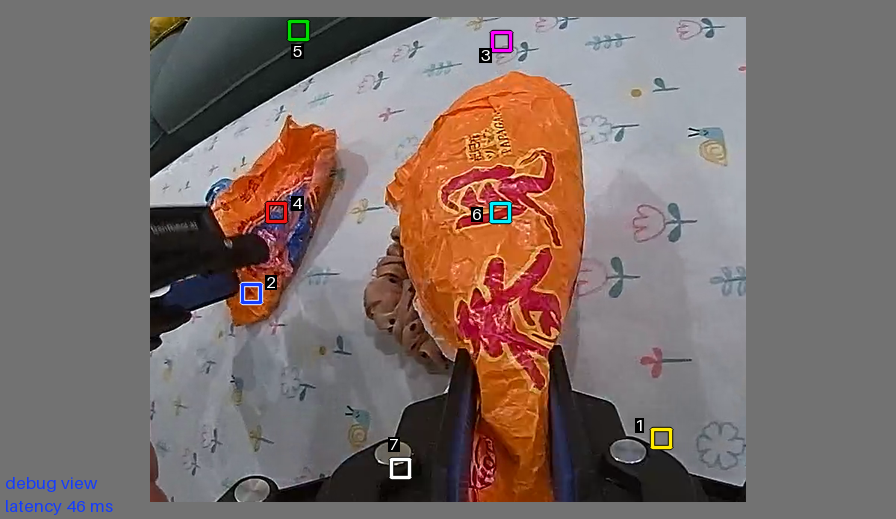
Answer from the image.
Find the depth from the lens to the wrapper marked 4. roughly 23.8 centimeters
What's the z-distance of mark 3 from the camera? roughly 23.9 centimeters
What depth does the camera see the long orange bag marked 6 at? roughly 11.9 centimeters
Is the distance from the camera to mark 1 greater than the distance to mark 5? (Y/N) N
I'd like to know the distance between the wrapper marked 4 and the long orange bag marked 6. roughly 16.1 centimeters
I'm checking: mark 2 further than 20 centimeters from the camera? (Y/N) Y
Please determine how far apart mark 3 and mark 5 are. roughly 55.6 centimeters
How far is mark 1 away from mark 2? roughly 21.5 centimeters
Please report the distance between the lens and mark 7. roughly 7.4 centimeters
